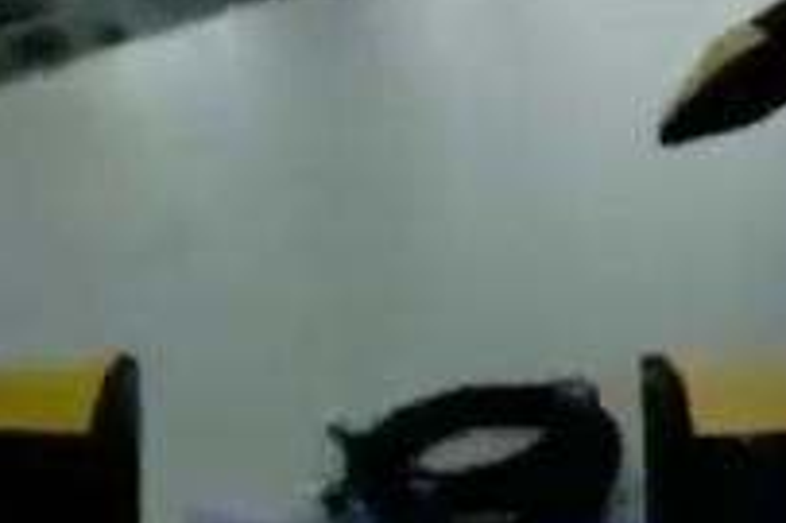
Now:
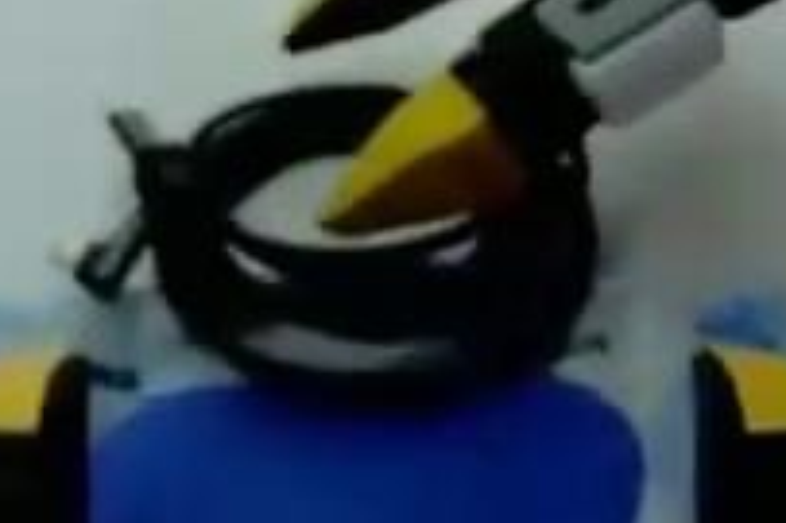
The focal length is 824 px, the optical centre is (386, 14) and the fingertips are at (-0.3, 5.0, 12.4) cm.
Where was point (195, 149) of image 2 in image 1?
[383, 433]
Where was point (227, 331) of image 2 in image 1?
out of view
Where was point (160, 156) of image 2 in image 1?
[361, 440]
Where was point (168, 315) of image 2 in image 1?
out of view
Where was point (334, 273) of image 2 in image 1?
[469, 481]
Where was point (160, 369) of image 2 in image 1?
out of view
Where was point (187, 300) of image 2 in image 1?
[384, 515]
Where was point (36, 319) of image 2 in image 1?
out of view
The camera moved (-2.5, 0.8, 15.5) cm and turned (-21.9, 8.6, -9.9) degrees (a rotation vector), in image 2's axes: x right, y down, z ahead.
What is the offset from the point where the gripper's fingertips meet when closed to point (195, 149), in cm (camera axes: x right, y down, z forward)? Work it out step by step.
In image 1: (383, 433)
Lens distortion: too large to triangulate
Depth by eye ≈ 19.8 cm
Right of the camera = (x − centre x) × depth ÷ focal length = (195 − 386) × 19.8 ÷ 824 = -4.6 cm
Down from the camera = (y − centre y) × depth ÷ focal length = (149 − 14) × 19.8 ÷ 824 = 3.2 cm
Offset = (right, down, depth) − fingertips = (-4.6, 3.2, 19.8) − (-0.3, 5.0, 12.4) = (-4.3, -1.8, 7.4) cm
Between the fingers? no
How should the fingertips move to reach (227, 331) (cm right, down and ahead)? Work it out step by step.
In image 1: out of view, so can't triangulate
Depth by eye ≈ 15.8 cm
Right of the camera ≈ -3.3 cm
Down from the camera ≈ 6.5 cm
Offset = (right, down, depth) − fingertips = (-3.3, 6.5, 15.8) − (-0.3, 5.0, 12.4) = (-3.0, 1.5, 3.4) cm
Between the fingers? no
